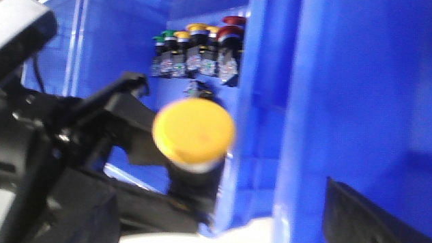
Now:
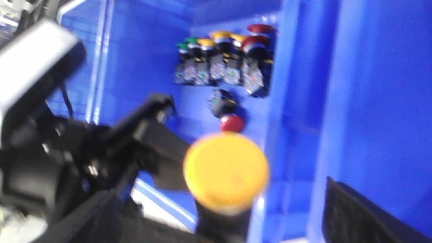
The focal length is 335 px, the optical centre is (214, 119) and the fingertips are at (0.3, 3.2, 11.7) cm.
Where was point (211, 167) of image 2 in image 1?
[180, 129]
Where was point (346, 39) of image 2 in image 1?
[310, 16]
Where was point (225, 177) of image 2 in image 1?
[193, 137]
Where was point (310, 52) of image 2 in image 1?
[278, 35]
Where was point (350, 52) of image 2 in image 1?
[313, 29]
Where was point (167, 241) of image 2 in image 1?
[138, 201]
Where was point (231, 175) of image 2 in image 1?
[198, 134]
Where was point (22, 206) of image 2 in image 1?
out of view
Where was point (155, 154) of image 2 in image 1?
[128, 127]
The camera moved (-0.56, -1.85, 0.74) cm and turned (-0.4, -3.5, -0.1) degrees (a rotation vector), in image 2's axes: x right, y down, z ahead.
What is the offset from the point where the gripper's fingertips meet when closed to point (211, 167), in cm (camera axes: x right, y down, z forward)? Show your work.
In image 1: (180, 129)
Lens distortion: small
Corrected for the turn = (180, 129) rotated by (0.4, 3.5, 0.1) degrees = (201, 127)
Parallax in y = 127 - 167 = -40 px
Pixels from centre = 127 - 119 = 8 px
Depth = (focal length * move down - pixels from centre * move ahead) / parallax = (335 * (-1.85) - 8 * 0.74) / (-40) = (-619.75 - 5.92) / (-40) = -625.67 / (-40) = 15.6 cm
Right of the camera = (x - centre x) * depth / focal length = (211 - 214) * 15.6 / 335 = -0.1 cm
Down from the camera = (y - centre y) * depth / focal length = (167 - 119) * 15.6 / 335 = 2.2 cm
From the fingertips = (right, down, depth) - fingertips = (-0.1, 2.2, 15.6) - (0.3, 3.2, 11.7) = (-0.4, -1.0, 3.9) cm
Between the fingers? no
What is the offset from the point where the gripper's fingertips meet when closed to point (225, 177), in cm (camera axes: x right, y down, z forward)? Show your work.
In image 1: (193, 137)
Lens distortion: small
Corrected for the turn = (193, 137) rotated by (0.4, 3.5, 0.1) degrees = (213, 135)
Parallax in y = 135 - 177 = -42 px
Pixels from centre = 135 - 119 = 16 px
Depth = (focal length * move down - pixels from centre * move ahead) / parallax = (335 * (-1.85) - 16 * 0.74) / (-42) = (-619.75 - 11.84) / (-42) = -631.59 / (-42) = 15.0 cm
Right of the camera = (x - centre x) * depth / focal length = (225 - 214) * 15.0 / 335 = 0.5 cm
Down from the camera = (y - centre y) * depth / focal length = (177 - 119) * 15.0 / 335 = 2.6 cm
From the fingertips = (right, down, depth) - fingertips = (0.5, 2.6, 15.0) - (0.3, 3.2, 11.7) = (0.2, -0.6, 3.3) cm
Between the fingers? no
